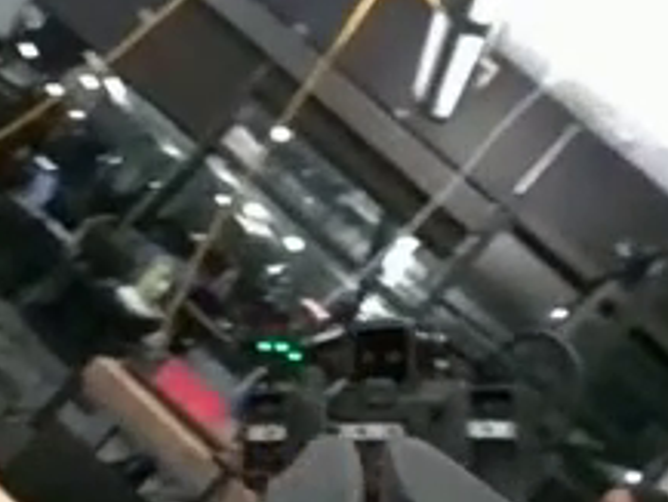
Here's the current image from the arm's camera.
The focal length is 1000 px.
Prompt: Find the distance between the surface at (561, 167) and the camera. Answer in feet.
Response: 16.2ft

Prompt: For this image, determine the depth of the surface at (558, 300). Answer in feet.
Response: 16.0ft

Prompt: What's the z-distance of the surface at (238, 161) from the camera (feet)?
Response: 15.5ft

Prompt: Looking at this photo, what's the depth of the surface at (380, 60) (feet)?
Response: 15.9ft

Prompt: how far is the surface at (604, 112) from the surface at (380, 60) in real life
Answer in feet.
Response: 3.6ft

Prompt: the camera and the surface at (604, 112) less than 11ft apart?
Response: no

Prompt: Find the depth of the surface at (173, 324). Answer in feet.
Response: 14.9ft

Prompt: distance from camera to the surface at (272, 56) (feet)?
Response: 15.5ft

